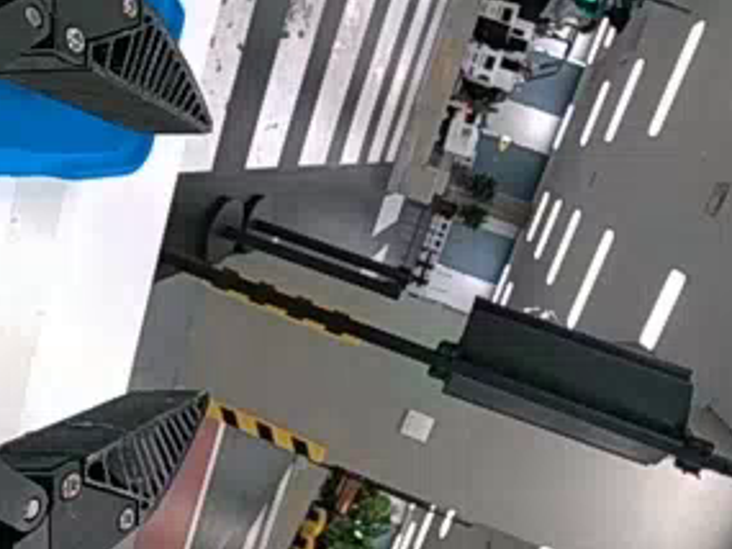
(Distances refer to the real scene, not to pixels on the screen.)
est. distance the point at (14, 193) to the point at (378, 298) ... 2.34 m
camera range to the point at (14, 193) ... 0.39 m
depth at the point at (250, 337) ... 2.59 m
the point at (24, 291) camera distance ... 0.43 m
depth to the point at (522, 119) ... 11.53 m
depth at the point at (378, 298) ... 2.71 m
range to the point at (597, 540) ... 2.37 m
